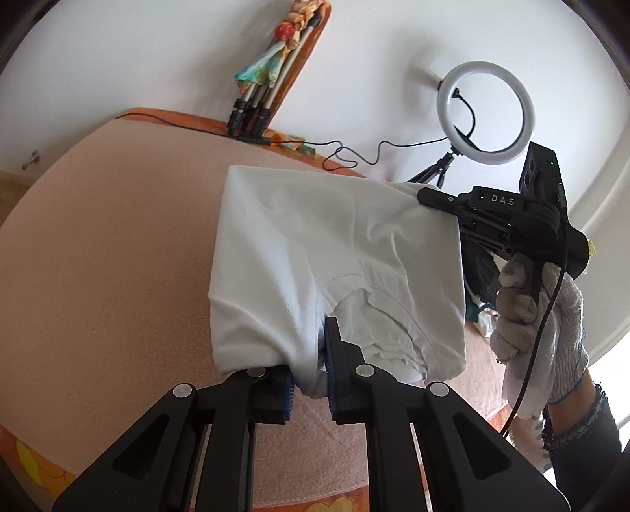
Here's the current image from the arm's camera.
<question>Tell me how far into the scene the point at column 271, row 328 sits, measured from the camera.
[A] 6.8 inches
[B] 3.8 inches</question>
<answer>[B]</answer>
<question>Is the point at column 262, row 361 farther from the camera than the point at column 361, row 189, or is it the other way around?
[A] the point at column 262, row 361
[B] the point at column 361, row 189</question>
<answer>[B]</answer>
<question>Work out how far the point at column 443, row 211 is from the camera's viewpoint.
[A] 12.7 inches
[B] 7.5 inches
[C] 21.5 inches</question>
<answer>[B]</answer>
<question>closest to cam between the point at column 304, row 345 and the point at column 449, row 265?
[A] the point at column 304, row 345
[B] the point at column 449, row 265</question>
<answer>[A]</answer>
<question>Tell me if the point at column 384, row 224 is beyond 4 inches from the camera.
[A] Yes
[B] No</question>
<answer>[A]</answer>
